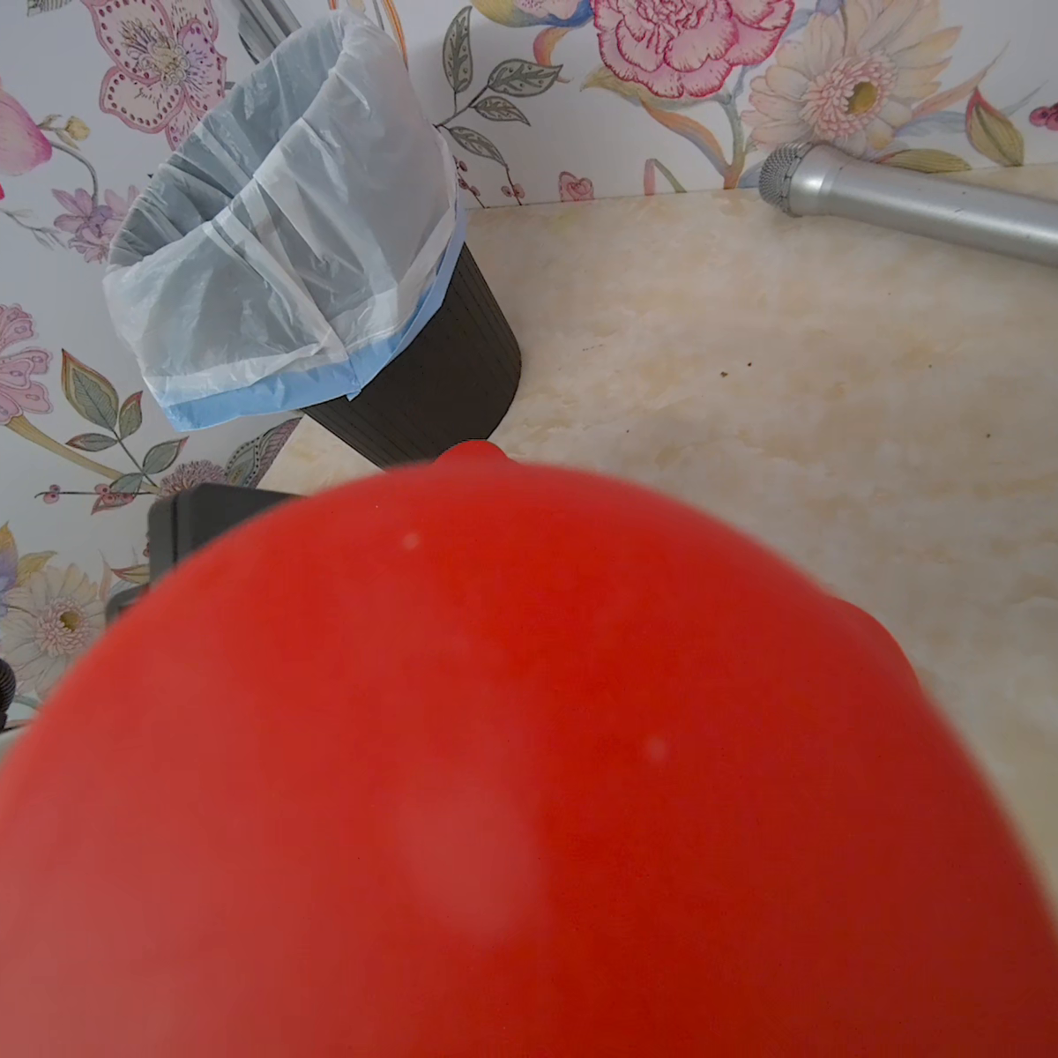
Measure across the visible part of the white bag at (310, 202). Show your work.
Real size ~ 23.2 cm
Endpoints: (107, 303), (442, 137)
Size in the image = sqrt((442 - 107)**2 + (303 - 137)**2) = 374 px
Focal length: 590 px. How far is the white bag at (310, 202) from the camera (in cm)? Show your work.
Distance from the camera = focal length * real size / size in the image = 590 * 23.2 / 374 = 36.6 cm
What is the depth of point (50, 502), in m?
0.63
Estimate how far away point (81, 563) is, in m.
0.67
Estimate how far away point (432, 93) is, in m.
0.63
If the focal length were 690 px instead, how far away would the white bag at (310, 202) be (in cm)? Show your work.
Distance from the camera = focal length * real size / size in the image = 690 * 23.2 / 374 = 42.8 cm
